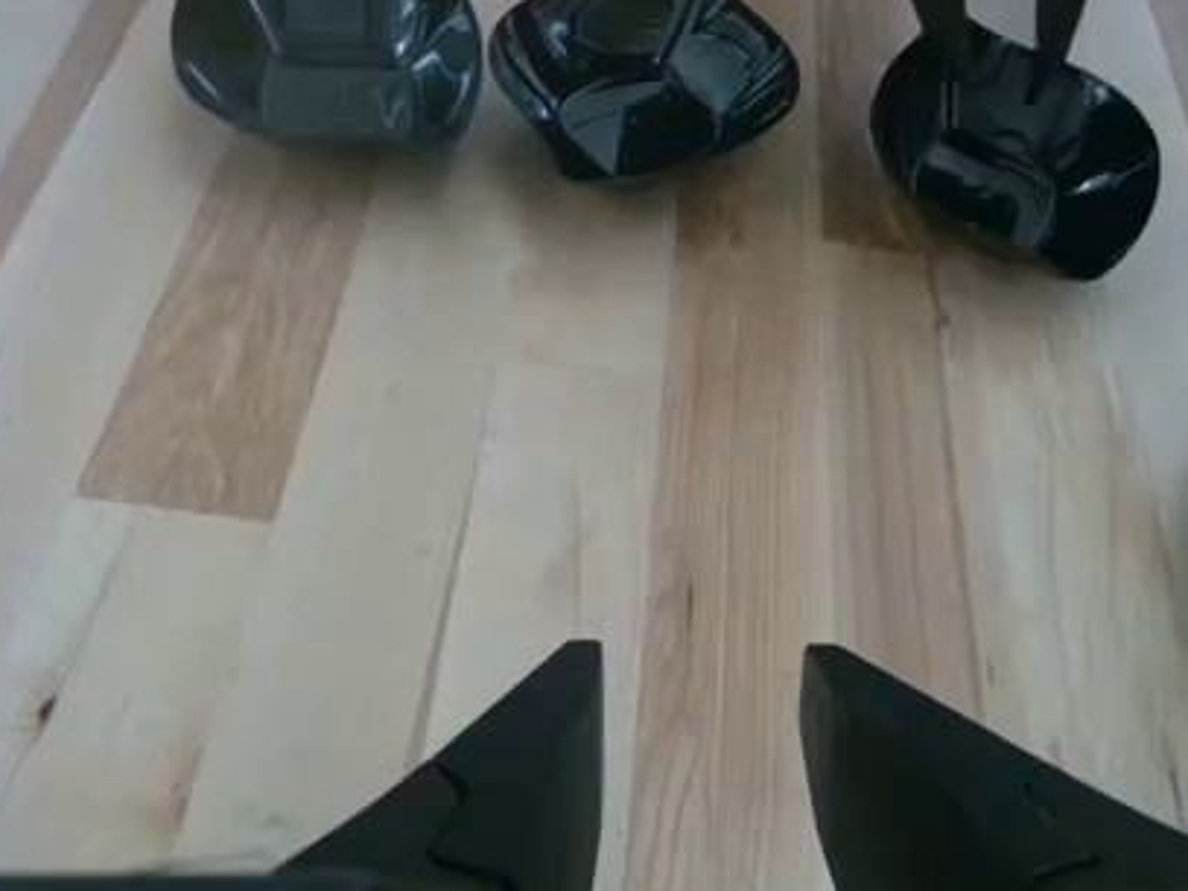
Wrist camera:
**Question:** How wide does the hand have to open to take the glossy black mini plate at [1026, 162], in cm? Roughly is fine. Digits only.
**Answer:** 5

**Question:** Estimate the physical length of the glossy black mini plate at [1026, 162] from the picture. Answer in cm. Roughly is fine. Digits only.
**Answer:** 9

**Question:** Estimate how far from the lens the glossy black mini plate at [1026, 162] is. Answer in cm. Roughly is fine. Digits only.
**Answer:** 28

